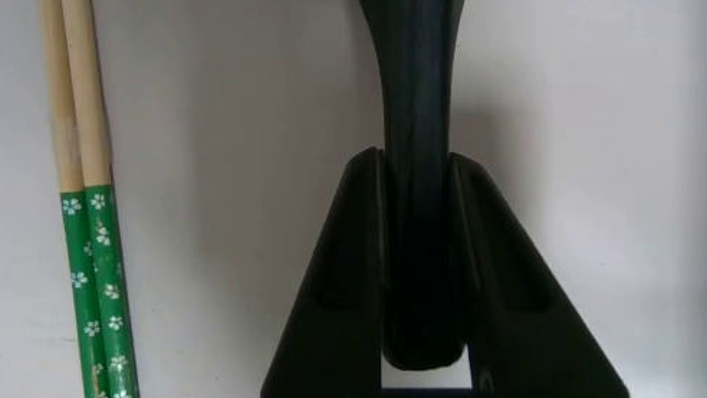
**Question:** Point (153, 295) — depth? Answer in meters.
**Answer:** 0.157 meters or so.

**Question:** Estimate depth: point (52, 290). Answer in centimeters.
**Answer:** Close to 15.6 centimeters.

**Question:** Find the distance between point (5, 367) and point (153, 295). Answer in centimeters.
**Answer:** Close to 5.3 centimeters.

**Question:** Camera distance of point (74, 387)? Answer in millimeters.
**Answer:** It's about 162 millimeters away.

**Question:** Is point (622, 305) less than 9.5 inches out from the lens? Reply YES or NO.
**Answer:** YES

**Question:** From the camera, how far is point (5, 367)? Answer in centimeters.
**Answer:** The camera is 15.9 centimeters from point (5, 367).

